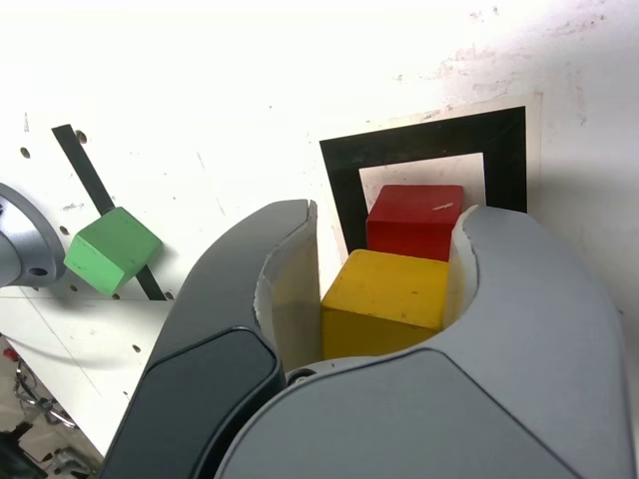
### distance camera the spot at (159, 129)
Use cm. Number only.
23.7

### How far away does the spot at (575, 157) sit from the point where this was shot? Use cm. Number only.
17.1

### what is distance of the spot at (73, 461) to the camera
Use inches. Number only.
106.9

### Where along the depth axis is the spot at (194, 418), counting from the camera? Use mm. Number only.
61

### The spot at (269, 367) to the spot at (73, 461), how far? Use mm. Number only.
3502

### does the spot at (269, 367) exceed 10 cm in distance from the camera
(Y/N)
N

